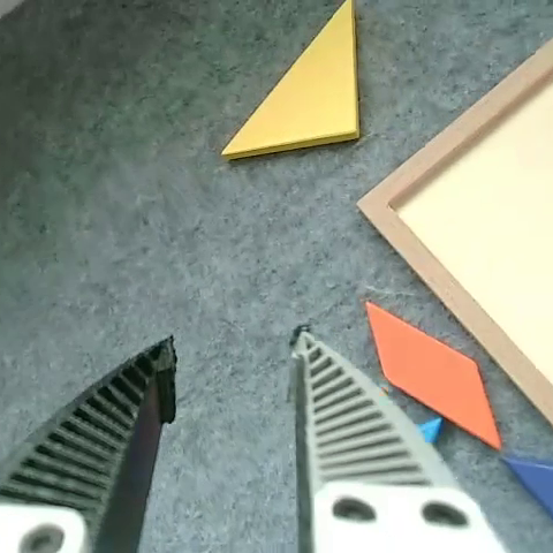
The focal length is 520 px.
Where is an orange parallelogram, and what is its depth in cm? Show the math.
Pixel: (436, 371)
Endpoints: (417, 400), (450, 348)
Span in pixels = sqrt((450 - 417)^2 + (400 - 348)^2) = 62 px
True span: about 2.5 cm
Distance = focal length * true span / span in pixels = 520 * 2.5 / 62 = 21.0 cm
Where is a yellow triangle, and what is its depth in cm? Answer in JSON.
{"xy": [311, 92], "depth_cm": 25.4}
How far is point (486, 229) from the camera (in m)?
0.22
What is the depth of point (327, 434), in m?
0.09
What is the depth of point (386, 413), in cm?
9.6
